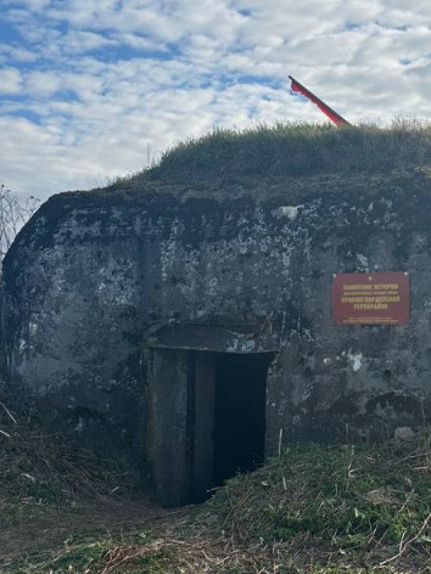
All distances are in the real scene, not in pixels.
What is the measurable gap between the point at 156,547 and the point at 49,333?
2.89 meters

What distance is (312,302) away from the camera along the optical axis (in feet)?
20.9

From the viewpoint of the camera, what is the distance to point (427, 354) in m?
6.02

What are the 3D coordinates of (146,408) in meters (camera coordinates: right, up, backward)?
(-0.57, -1.02, -6.82)

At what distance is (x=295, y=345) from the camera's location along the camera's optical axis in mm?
6325

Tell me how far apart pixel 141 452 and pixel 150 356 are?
81cm

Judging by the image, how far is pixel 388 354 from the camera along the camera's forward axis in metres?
6.08

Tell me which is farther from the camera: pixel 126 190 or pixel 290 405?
pixel 126 190

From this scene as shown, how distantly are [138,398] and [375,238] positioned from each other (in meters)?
2.39

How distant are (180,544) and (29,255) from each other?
11.7 ft

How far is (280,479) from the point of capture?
18.3 feet

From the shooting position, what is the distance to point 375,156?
7.51 m

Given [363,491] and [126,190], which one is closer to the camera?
[363,491]

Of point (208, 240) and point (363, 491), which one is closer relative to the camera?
point (363, 491)

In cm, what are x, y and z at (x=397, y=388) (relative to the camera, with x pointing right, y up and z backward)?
(137, -76, -600)

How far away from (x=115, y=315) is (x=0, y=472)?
1587 mm

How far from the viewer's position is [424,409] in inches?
234

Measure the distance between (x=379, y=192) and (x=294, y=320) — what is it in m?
1.27

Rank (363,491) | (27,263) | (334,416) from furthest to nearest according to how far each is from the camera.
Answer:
(27,263) > (334,416) > (363,491)

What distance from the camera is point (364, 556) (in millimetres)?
4401

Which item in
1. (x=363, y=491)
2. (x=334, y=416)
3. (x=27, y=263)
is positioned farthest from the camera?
(x=27, y=263)

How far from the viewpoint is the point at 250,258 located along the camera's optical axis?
6.66 m

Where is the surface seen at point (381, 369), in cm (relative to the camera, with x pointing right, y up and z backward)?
(126, -62, -606)
